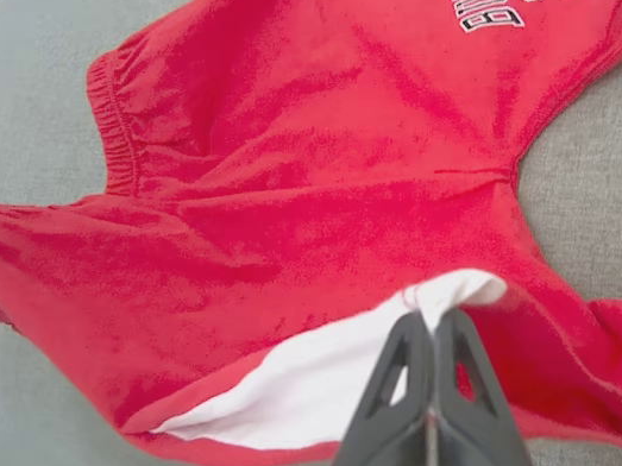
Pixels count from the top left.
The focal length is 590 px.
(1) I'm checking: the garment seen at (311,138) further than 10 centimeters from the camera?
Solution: yes
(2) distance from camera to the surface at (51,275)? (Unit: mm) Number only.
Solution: 274
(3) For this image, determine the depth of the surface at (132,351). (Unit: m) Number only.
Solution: 0.250
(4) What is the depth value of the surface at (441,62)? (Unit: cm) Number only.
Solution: 25.9
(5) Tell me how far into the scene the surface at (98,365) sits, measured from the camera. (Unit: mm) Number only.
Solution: 242
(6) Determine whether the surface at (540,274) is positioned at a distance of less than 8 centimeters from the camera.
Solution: no
